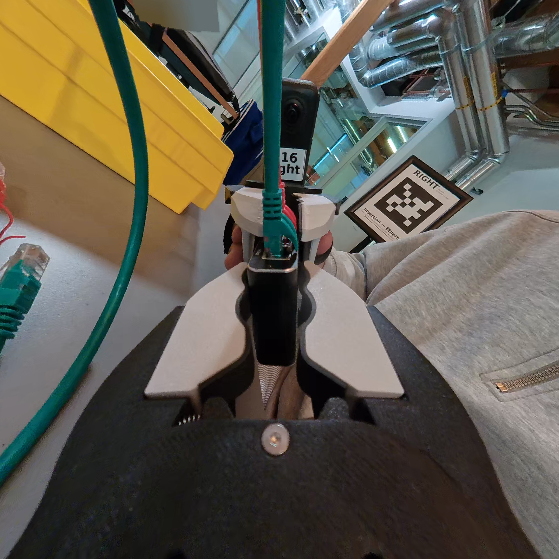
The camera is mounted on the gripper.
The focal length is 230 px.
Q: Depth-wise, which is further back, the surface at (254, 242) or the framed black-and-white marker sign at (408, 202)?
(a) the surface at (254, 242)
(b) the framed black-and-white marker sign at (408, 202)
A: b
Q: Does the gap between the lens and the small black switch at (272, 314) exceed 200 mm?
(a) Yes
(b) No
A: b
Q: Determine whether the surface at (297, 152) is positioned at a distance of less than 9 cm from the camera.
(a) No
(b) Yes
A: a
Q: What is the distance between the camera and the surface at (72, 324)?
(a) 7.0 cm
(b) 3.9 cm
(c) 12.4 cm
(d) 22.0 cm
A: c
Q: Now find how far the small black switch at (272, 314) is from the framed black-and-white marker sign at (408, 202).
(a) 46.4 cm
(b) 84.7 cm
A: b
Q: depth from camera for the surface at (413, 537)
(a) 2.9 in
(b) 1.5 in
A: b
